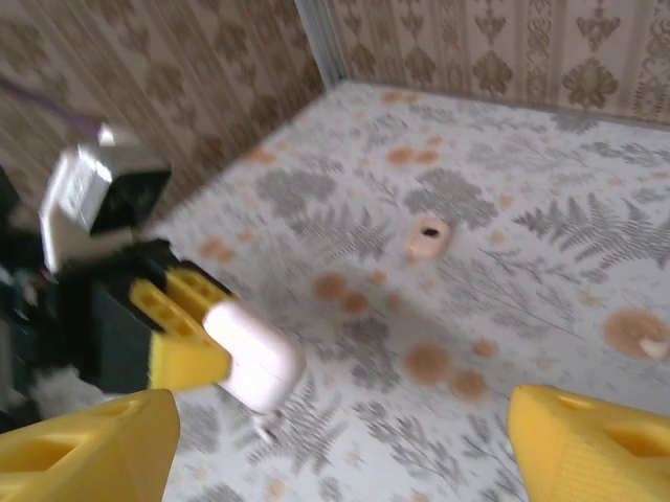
my fingertips and the cream oval pod at pixel (268, 361): how far apart? (Unit: millimetres)

115 millimeters

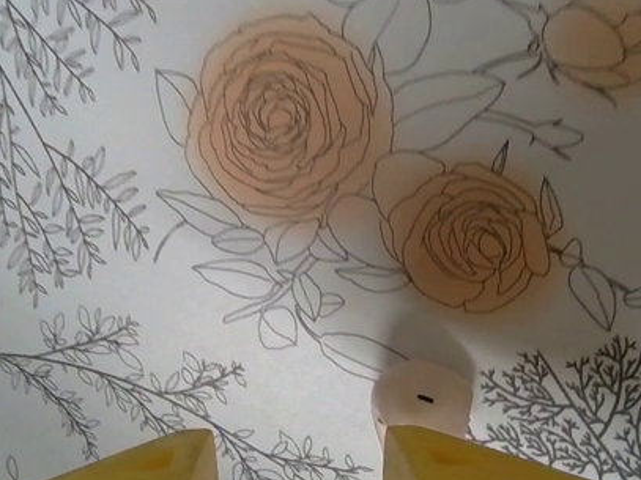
my fingertips and the earbud at pixel (419, 394): how far apart? (Unit: millimetres)

25 millimeters

